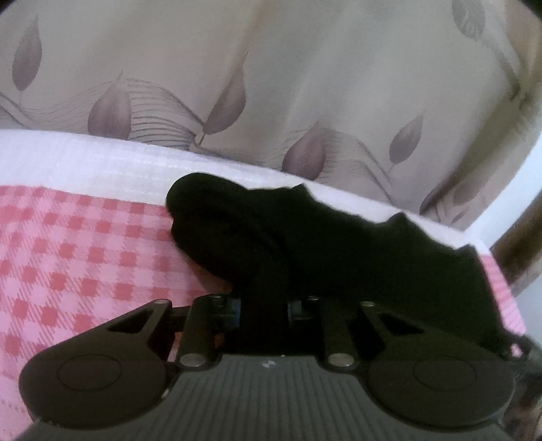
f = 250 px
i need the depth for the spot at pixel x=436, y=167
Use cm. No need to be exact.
35

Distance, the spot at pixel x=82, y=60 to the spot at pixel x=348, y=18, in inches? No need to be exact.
11

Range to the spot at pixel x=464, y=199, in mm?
370

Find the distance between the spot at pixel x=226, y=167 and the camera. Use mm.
275

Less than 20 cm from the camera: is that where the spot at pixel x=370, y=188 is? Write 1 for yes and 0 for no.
0

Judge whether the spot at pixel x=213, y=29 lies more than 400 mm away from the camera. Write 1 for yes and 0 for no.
0

